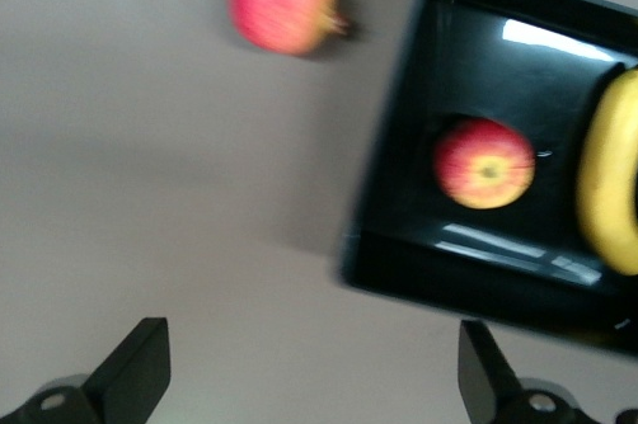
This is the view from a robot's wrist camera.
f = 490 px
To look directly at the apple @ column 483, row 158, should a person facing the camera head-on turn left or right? left
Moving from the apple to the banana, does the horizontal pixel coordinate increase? yes
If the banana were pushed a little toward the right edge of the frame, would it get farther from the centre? yes
